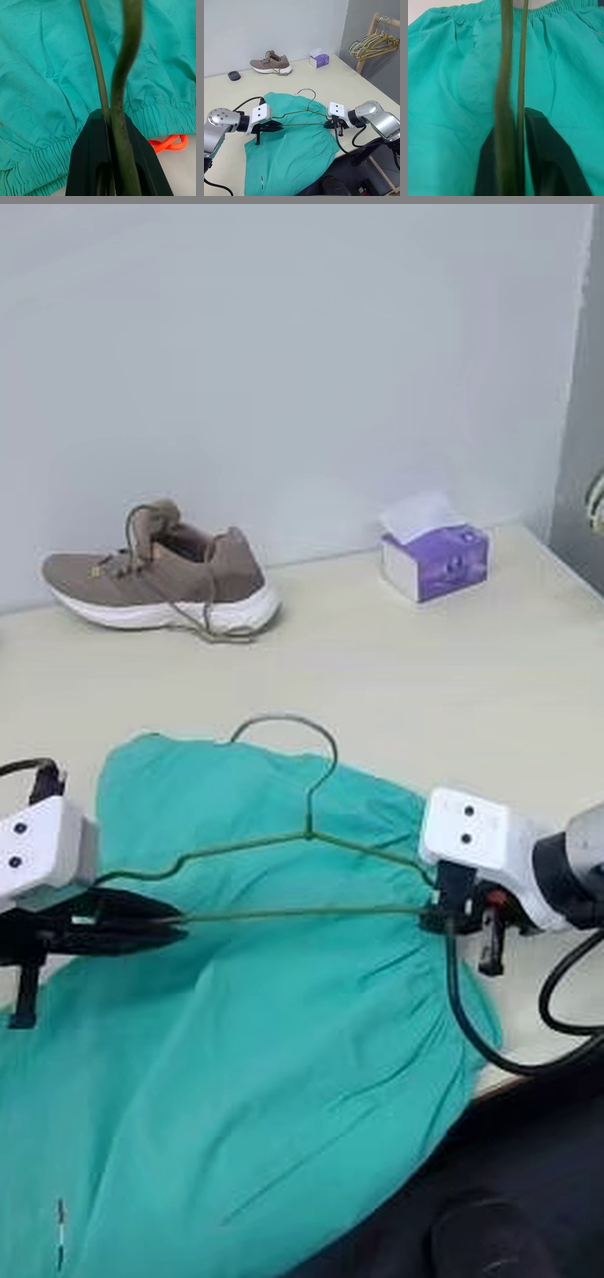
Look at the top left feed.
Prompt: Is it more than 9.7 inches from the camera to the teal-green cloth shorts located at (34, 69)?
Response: No

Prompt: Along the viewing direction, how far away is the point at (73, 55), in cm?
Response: 13.2 centimetres

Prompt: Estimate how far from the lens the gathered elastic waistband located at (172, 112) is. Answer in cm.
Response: 12.0 centimetres

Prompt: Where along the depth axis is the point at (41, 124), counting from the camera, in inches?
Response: 4.4 inches

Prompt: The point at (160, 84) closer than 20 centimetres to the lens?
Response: Yes

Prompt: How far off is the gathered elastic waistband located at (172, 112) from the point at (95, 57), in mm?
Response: 72 millimetres

